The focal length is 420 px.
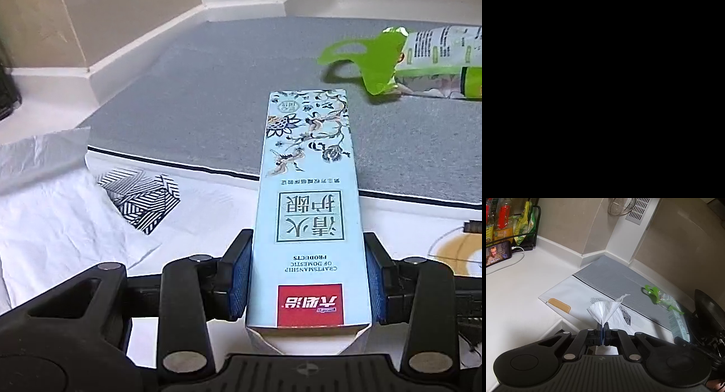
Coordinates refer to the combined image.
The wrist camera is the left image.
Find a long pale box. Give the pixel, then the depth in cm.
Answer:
(307, 183), 14.7 cm

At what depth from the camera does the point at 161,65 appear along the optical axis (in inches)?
20.36

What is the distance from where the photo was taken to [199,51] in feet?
1.683

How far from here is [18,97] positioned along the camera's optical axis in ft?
2.226

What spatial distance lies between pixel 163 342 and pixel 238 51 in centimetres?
46.6

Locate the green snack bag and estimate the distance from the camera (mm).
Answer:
(442,65), 299 mm

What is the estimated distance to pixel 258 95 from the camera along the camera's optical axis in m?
0.405

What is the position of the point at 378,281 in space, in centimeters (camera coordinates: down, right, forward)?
(2.3, 3.6, 10.4)

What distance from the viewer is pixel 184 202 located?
0.299 metres

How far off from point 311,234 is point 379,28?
15.09 inches

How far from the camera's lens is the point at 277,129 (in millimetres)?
170

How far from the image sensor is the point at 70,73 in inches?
19.92

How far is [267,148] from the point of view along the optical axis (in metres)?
0.164

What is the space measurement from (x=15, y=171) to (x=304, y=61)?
1.040ft

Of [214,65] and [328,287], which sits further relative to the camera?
[214,65]

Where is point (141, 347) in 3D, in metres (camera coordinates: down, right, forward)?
(0.079, -0.054, 0.204)

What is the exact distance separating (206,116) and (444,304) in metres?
0.348

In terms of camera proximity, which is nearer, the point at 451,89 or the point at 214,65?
the point at 451,89

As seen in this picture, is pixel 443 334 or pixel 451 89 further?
pixel 451 89
